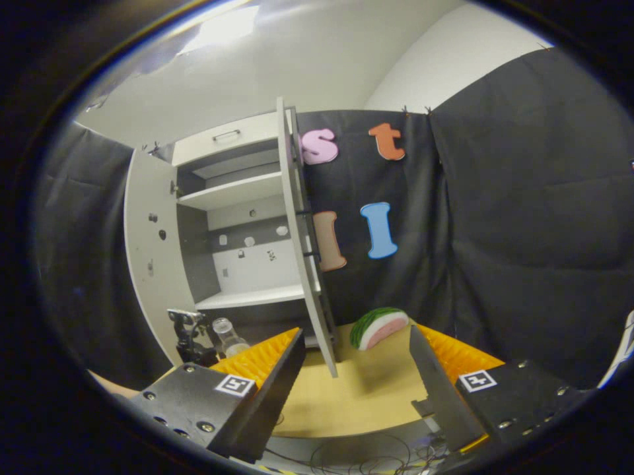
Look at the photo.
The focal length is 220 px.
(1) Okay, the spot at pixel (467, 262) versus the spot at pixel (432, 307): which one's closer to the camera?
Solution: spot at pixel (467, 262)
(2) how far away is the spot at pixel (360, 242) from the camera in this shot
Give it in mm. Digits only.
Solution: 1003
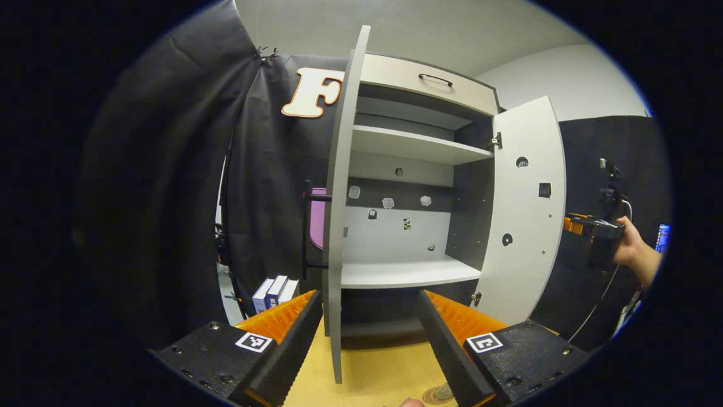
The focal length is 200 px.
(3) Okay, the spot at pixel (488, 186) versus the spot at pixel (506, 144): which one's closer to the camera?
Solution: spot at pixel (506, 144)
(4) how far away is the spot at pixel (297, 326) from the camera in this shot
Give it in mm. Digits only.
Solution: 91
